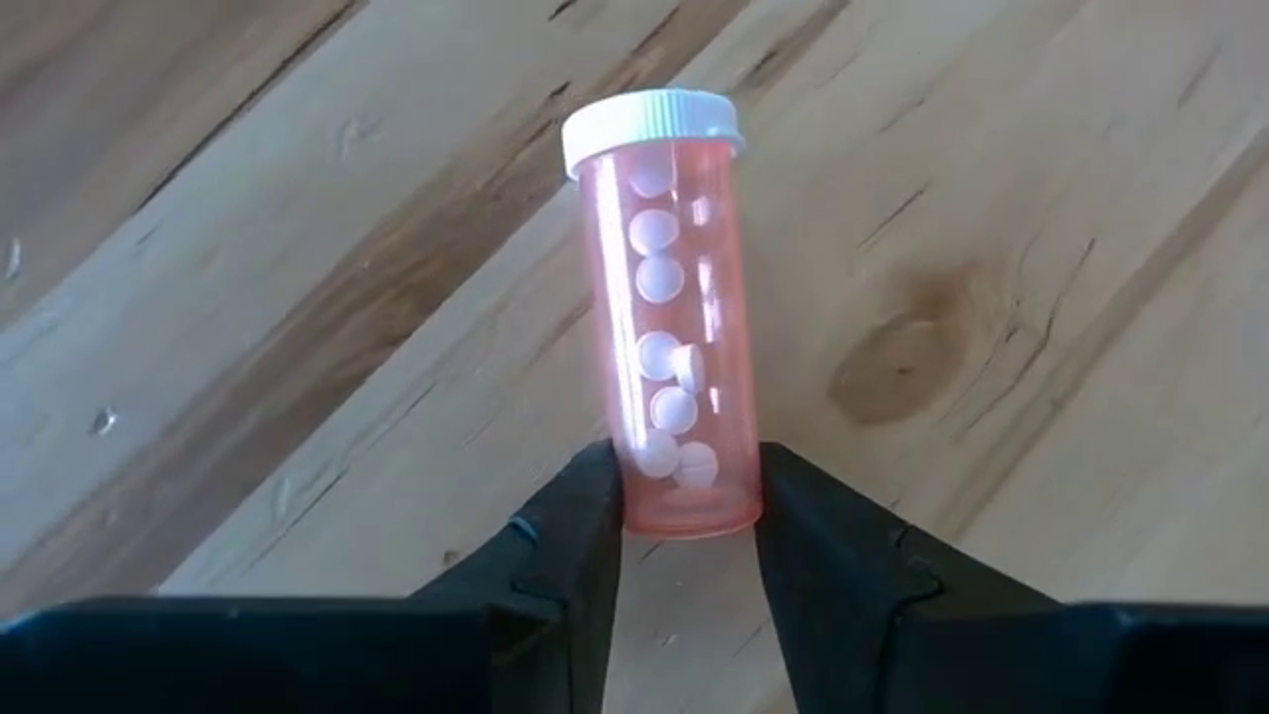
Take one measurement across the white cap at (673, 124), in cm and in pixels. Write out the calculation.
Actual size ≈ 2.6 cm
Opposite edges: (562, 141), (737, 115)
Apparent size = √((737 - 562)² + (141 - 115)²) = 177 px
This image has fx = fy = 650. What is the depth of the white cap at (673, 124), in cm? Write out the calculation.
Distance from the camera = focal length · actual size / apparent size = 650 · 2.6 / 177 = 9.5 cm
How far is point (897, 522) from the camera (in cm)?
7.6
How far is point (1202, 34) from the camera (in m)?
0.124
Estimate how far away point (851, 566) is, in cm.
6.8
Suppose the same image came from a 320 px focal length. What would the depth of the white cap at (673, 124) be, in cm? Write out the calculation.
Distance from the camera = focal length · actual size / apparent size = 320 · 2.6 / 177 = 4.7 cm
